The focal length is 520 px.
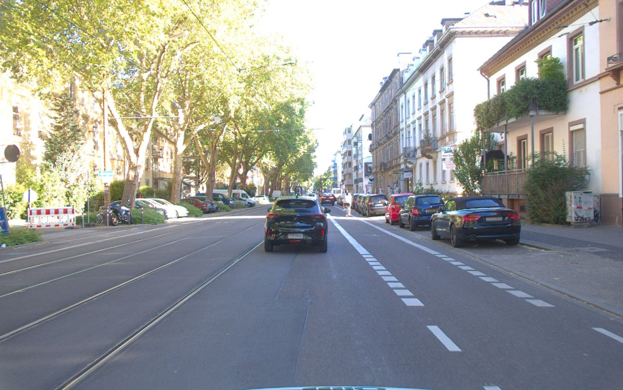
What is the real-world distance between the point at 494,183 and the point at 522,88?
5.50 meters

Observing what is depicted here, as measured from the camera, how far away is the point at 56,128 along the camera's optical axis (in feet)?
126

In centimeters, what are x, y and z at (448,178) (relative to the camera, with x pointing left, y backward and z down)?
(-996, -3963, -97)

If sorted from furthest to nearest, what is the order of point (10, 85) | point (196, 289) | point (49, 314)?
point (10, 85), point (196, 289), point (49, 314)

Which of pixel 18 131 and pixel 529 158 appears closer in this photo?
pixel 529 158

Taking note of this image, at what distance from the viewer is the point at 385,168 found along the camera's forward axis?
7287cm

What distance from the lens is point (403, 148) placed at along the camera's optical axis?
59663 millimetres

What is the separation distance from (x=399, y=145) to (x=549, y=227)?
141 ft

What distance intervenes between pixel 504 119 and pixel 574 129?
3805 mm

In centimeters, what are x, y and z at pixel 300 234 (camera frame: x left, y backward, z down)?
(40, -1313, 101)

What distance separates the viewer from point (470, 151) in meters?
29.2

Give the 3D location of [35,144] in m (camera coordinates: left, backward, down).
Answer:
(22.19, -41.36, -3.53)

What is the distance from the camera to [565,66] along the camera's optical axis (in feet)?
70.0

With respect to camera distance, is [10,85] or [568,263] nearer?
[568,263]

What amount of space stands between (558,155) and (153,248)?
15524 mm

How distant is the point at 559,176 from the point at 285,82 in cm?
3080

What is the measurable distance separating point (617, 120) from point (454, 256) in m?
9.19

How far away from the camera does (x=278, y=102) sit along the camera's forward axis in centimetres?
4881

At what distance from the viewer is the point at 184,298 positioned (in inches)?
307

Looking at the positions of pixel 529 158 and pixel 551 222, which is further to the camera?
pixel 529 158

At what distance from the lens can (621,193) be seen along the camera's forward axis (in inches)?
695

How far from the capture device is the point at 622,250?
39.5ft

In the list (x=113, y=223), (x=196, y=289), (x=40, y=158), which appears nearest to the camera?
(x=196, y=289)
